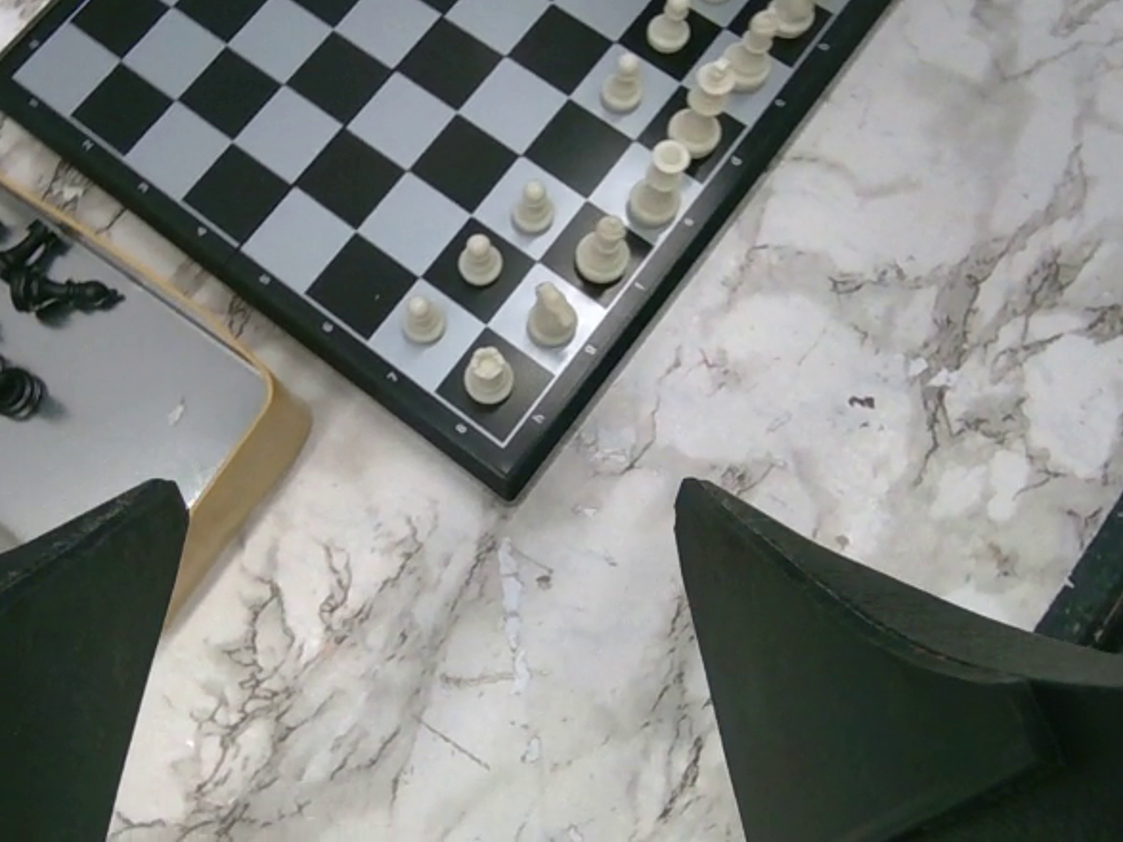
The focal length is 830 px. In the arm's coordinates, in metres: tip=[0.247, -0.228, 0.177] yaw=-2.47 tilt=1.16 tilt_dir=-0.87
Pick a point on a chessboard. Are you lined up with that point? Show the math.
Chessboard: at (314, 85)
Spot straight below the gripper: (467, 567)
Offset right in the image ≈ -0.060 m
Offset up in the image ≈ 0.190 m
Image right, in the arm's axes = (cos(yaw), sin(yaw)) = (cos(-2.47), sin(-2.47)) = (-0.783, -0.622)
Image up, in the arm's axes = (-sin(yaw), cos(yaw)) = (0.622, -0.783)
Move = offset right × image right + offset up × image up = -0.060 × (-0.783, -0.622) + 0.190 × (0.622, -0.783) = (0.165, -0.111) m
Goal = tip + move = (0.247, -0.228) + (0.165, -0.111) = (0.412, -0.339) m
Distance to move = √(0.165² + (-0.111)²) = 0.199 m
Lined up (within 0.02 m)? 0.199 ≥ 0.02, so no
